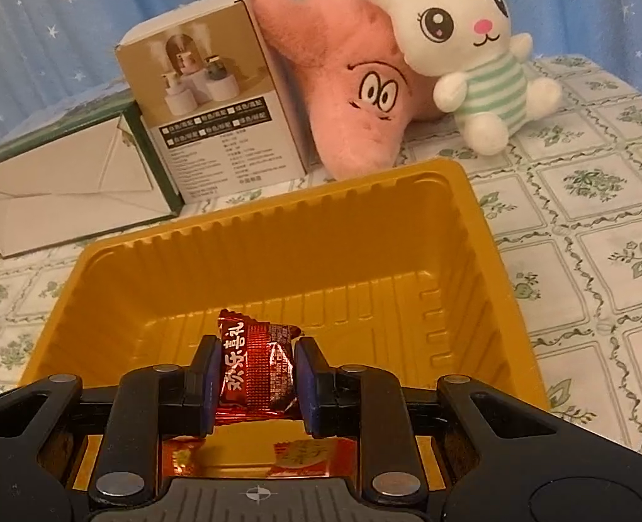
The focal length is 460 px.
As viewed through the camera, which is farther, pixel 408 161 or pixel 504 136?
pixel 408 161

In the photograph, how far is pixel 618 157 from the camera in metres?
0.34

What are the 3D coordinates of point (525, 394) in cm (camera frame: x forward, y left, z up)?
(16.3, -7.9, -5.1)

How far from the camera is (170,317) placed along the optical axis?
0.34 meters

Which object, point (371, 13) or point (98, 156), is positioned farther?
point (98, 156)

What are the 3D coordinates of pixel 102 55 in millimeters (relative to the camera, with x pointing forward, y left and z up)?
(717, 383, 367)

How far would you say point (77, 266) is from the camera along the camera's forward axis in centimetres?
30.9

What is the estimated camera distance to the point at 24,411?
0.240ft

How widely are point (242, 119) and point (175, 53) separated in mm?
88

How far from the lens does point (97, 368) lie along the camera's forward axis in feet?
0.94

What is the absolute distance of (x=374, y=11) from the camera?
0.39 metres

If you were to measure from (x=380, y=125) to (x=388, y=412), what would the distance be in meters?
0.34

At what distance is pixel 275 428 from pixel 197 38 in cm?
32.2

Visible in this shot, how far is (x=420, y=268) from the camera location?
0.998 feet

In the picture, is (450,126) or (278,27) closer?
(278,27)

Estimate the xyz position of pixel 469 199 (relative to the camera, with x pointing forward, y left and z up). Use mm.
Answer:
(246, -81, 32)

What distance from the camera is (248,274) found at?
31.7 cm

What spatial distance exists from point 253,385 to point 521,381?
10.5 cm

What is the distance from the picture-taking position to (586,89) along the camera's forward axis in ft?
1.43

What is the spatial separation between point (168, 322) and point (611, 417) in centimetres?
30.0

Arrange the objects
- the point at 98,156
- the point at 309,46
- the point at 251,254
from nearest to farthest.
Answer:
1. the point at 251,254
2. the point at 309,46
3. the point at 98,156

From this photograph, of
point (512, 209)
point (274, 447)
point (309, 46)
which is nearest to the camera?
point (274, 447)

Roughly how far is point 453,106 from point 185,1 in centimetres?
52.9
